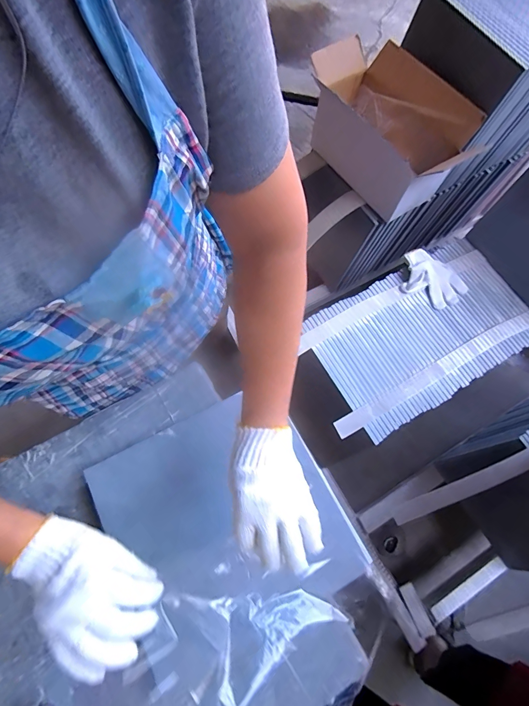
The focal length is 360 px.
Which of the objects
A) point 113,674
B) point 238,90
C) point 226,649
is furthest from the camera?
point 113,674

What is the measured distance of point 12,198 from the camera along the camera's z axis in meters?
0.172

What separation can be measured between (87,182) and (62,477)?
51.6 centimetres

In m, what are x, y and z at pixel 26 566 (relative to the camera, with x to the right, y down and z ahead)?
(-0.237, 0.212, 0.359)

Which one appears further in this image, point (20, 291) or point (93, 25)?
point (20, 291)

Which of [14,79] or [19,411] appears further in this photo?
[19,411]

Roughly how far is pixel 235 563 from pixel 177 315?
0.349m

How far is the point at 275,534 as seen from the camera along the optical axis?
1.179 ft

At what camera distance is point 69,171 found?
0.573ft

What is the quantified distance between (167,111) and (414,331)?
771mm

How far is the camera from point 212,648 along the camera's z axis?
0.392 meters

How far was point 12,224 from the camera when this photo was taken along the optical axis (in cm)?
18.1

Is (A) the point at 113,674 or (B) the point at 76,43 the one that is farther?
(A) the point at 113,674

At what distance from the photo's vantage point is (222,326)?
1141mm

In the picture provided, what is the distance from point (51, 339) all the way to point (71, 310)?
0.076 feet

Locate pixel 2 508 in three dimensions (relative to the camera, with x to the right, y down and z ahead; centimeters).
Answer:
(-25.9, 15.4, 35.8)

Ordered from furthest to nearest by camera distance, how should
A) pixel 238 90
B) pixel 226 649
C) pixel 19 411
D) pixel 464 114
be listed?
pixel 19 411
pixel 464 114
pixel 226 649
pixel 238 90

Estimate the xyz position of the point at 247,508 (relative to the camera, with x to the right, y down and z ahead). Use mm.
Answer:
(-17, 155, 360)

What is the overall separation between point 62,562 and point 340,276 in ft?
3.130

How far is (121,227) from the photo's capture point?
203 millimetres

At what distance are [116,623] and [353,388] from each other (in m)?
0.578

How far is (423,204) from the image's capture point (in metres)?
1.009

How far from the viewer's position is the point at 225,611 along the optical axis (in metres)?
0.429
